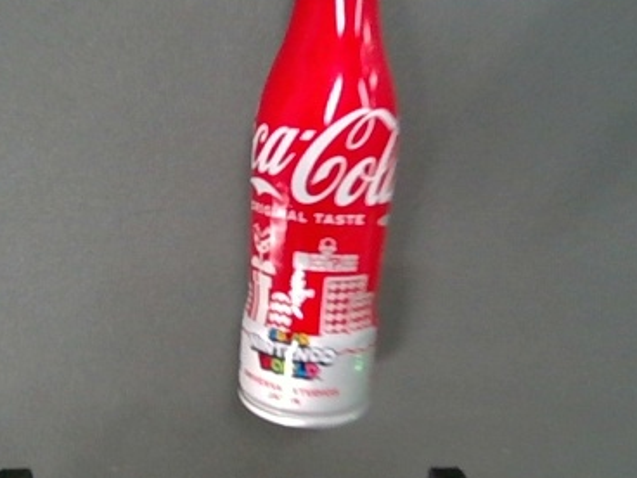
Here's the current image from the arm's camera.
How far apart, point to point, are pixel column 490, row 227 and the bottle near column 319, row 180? About 9.8 centimeters
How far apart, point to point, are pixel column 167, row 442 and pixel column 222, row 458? About 2.5 centimeters
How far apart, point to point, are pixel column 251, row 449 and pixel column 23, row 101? About 17.3 centimeters
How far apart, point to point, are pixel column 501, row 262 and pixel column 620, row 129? About 7.1 centimeters
